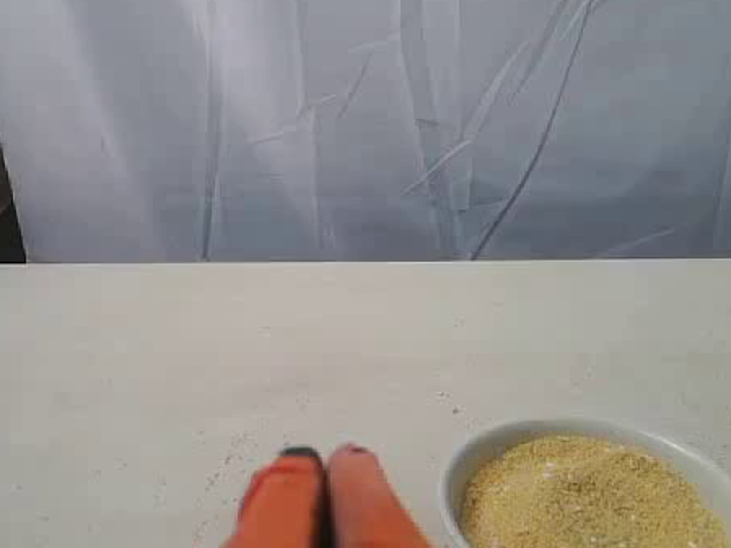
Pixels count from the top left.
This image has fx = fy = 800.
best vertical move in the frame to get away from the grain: up
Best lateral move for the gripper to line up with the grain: right.
